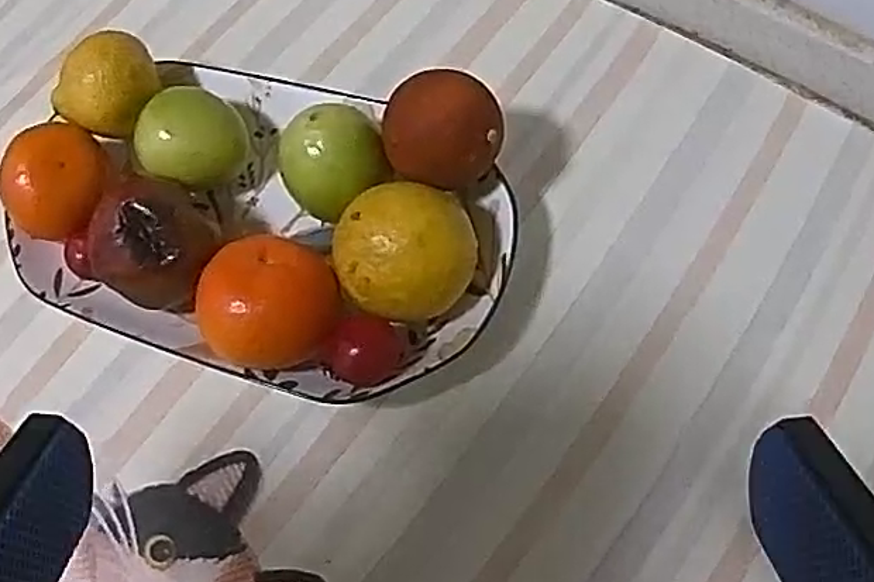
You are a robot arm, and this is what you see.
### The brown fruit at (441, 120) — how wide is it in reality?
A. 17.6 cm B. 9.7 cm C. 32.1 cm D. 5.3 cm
D

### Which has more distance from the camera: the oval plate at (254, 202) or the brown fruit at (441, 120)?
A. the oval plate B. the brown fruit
A

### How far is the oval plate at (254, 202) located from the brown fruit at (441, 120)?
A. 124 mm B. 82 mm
A

